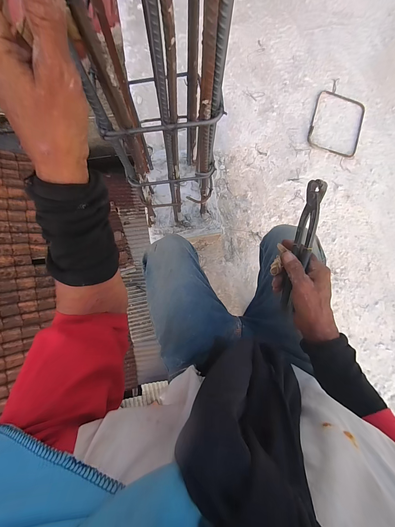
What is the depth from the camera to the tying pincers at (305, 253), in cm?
39.7
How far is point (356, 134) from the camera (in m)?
0.84
